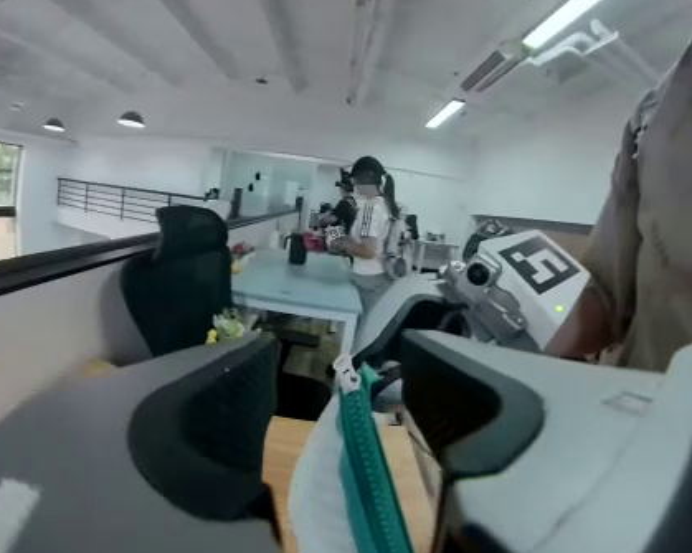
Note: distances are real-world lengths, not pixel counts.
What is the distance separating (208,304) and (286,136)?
4846 mm

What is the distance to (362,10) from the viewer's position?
5.527 ft

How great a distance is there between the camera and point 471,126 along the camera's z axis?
13.762 ft

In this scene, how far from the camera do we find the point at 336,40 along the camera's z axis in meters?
2.54

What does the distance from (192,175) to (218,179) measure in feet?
1.96

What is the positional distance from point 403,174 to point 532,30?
3851mm

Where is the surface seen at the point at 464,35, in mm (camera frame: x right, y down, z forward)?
(1484, -2765, 1904)

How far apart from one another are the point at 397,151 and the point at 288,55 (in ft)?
9.51

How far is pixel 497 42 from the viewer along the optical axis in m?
1.81

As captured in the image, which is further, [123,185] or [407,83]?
[123,185]

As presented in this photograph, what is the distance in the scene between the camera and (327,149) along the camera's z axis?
4.73m

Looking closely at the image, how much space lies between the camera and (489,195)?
14.385 ft

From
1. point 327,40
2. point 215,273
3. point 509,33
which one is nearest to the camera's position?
point 215,273

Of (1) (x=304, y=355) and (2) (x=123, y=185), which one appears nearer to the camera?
(1) (x=304, y=355)

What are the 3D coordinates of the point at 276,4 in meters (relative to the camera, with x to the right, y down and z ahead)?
(-0.880, -3.295, 1.840)

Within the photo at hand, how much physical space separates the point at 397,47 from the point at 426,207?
333.2 centimetres

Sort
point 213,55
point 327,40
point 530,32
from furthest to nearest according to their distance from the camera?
point 213,55 > point 327,40 > point 530,32

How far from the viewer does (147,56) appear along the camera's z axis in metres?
2.72

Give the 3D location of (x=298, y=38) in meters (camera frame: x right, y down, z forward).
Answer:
(-0.727, -3.489, 2.588)

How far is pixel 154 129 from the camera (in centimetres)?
422.8

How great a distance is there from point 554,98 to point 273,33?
4205 millimetres

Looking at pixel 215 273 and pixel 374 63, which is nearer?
pixel 215 273

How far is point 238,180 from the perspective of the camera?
16.732ft
